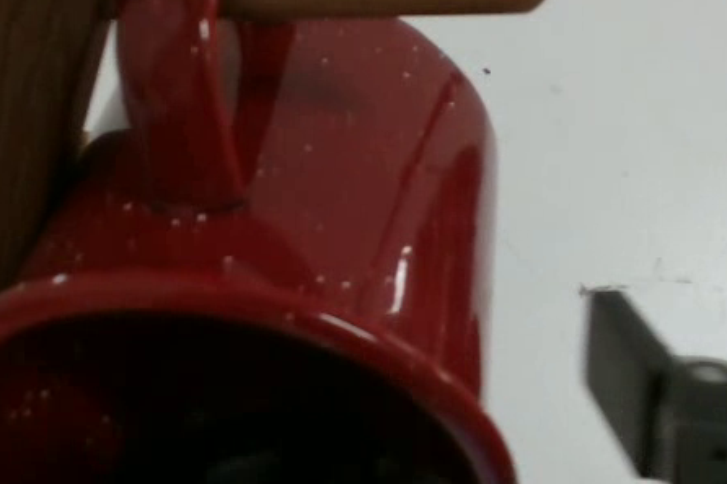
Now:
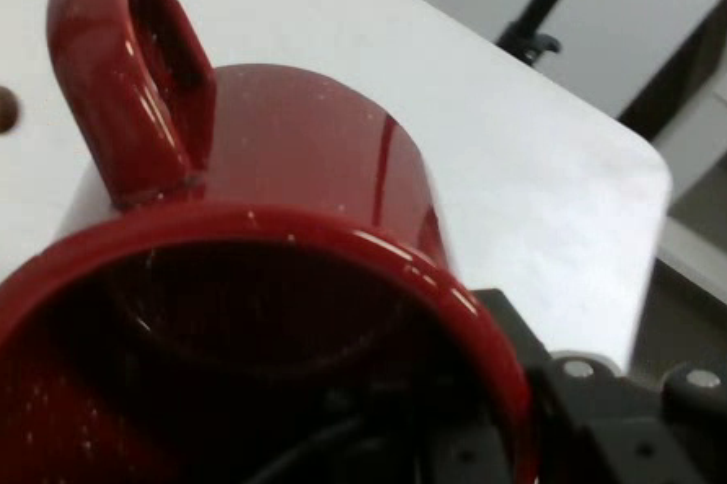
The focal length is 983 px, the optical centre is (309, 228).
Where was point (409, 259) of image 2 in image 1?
moved
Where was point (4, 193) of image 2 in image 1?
hidden
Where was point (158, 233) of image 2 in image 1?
moved
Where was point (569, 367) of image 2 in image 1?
on the gripper
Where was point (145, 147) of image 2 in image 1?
moved
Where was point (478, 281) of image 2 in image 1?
out of view
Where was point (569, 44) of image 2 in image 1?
out of view
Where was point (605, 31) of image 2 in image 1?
out of view
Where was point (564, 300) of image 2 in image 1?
out of view
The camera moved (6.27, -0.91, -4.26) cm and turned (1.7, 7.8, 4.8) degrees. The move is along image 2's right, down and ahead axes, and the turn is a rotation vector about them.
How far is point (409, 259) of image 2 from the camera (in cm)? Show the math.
In image 1: it moved, so can't triangulate
Estimated depth ≈ 13.6 cm
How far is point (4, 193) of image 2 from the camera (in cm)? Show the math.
In image 1: hidden, so can't triangulate
Estimated depth ≈ 37.9 cm
